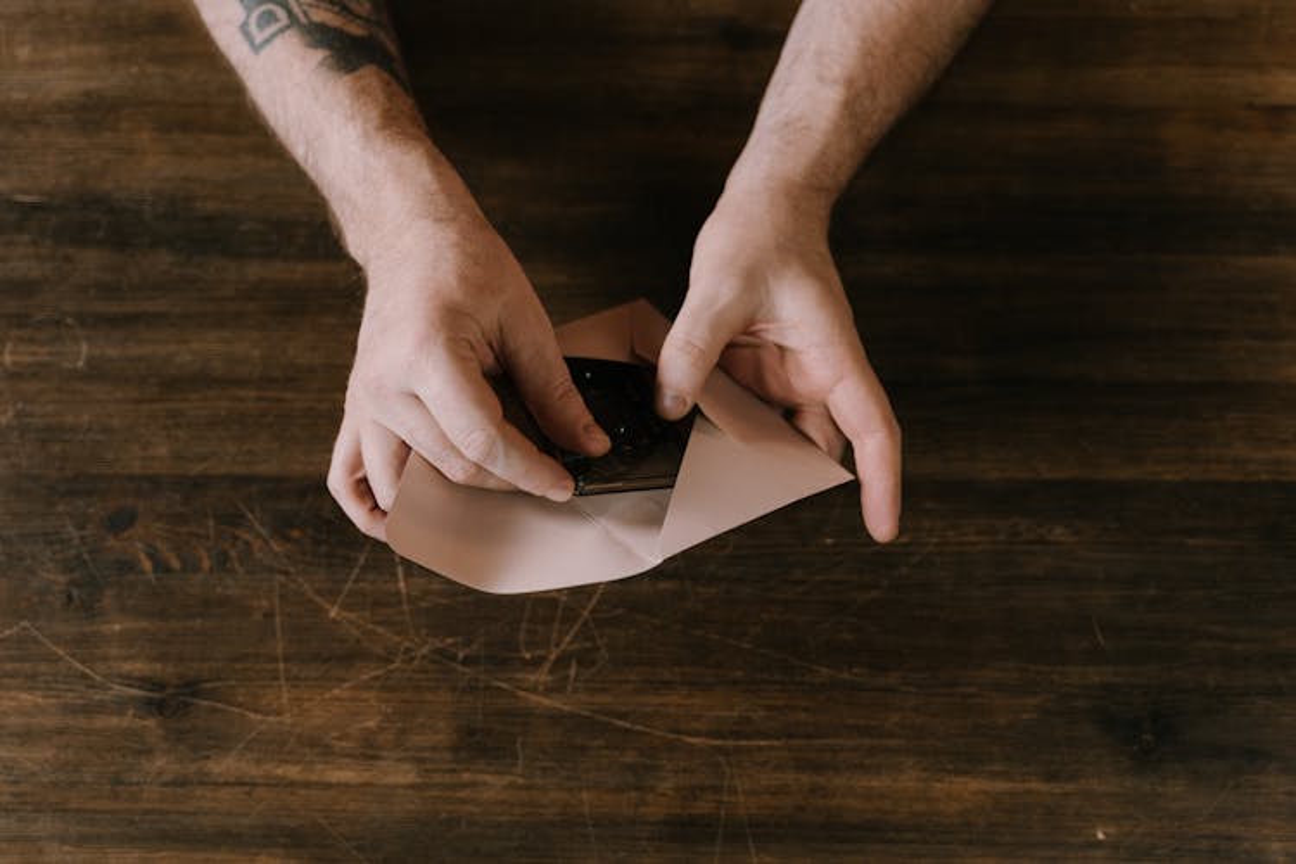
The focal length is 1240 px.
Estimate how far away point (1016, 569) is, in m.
0.735
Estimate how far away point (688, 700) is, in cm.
72.3
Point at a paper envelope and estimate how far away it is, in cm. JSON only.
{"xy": [612, 522], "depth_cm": 65.2}
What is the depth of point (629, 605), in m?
0.728
